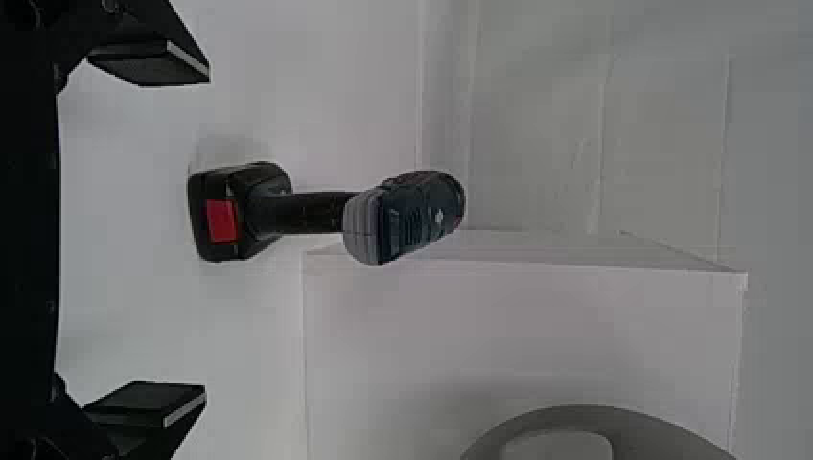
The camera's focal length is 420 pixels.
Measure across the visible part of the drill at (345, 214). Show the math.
True size ~ 18.6 cm
Edges: (190, 211), (462, 218)
Apparent size = sqrt((462 - 190)**2 + (218 - 211)**2) = 272 px
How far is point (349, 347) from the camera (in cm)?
43.0
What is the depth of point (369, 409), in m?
0.43
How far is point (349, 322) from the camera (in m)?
0.43
